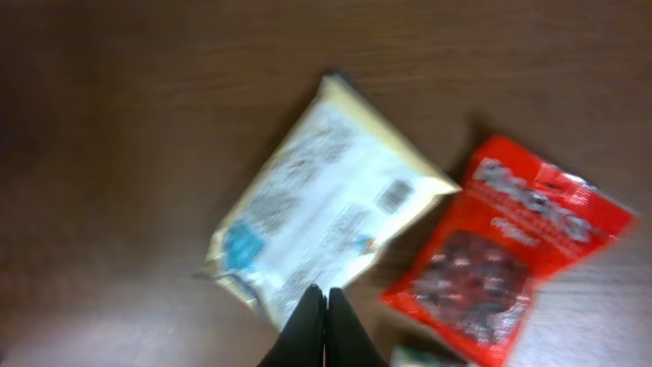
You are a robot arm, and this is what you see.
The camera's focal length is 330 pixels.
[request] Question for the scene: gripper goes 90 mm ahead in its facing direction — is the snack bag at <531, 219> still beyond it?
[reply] yep
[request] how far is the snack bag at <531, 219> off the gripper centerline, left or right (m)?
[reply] right by 0.151 m
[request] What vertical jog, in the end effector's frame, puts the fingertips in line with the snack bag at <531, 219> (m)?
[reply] down by 0.053 m
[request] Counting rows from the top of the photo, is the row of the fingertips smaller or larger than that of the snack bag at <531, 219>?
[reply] larger
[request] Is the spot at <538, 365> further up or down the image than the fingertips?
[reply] down
